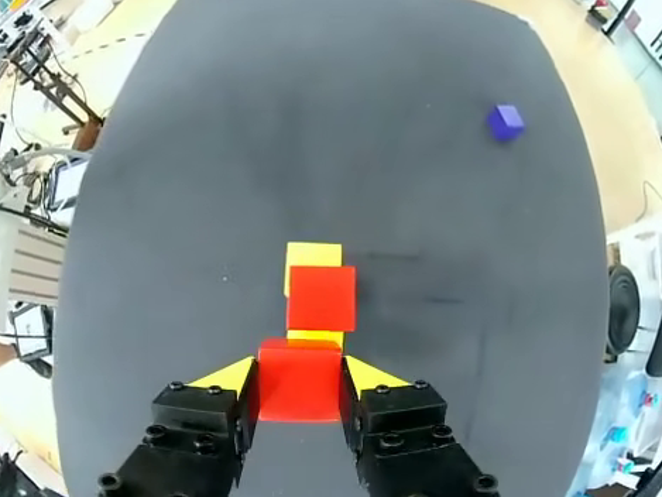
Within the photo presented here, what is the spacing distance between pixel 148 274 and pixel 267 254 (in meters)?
0.121

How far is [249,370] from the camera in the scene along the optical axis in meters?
0.090

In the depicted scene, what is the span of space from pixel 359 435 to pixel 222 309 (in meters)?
0.204

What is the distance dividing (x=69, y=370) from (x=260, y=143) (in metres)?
0.340

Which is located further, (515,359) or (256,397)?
(515,359)

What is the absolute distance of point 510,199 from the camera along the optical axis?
274 mm

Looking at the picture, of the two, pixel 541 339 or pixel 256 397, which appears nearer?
pixel 256 397

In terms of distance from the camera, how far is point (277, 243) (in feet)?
0.849

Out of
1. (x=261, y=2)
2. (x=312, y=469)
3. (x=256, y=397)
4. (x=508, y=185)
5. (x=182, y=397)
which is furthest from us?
(x=261, y=2)

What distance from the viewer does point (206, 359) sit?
0.771ft

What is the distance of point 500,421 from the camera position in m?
0.226

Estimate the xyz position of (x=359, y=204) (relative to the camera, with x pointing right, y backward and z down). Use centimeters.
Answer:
(2.6, -26.8, -4.0)

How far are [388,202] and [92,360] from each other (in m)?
0.350

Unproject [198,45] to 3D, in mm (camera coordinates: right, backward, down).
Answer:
(-178, -313, -283)

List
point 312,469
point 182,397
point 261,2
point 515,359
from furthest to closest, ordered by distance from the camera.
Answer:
point 261,2 → point 515,359 → point 312,469 → point 182,397

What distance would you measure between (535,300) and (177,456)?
1.046 ft

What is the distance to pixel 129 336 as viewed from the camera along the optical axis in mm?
235

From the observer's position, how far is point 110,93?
1094 millimetres

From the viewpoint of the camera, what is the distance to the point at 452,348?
0.796ft

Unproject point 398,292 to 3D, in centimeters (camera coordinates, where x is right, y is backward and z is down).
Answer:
(5.9, -25.2, 3.8)

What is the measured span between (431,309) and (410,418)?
0.196 metres

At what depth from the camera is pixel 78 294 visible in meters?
0.241

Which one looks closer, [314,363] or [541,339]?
[314,363]
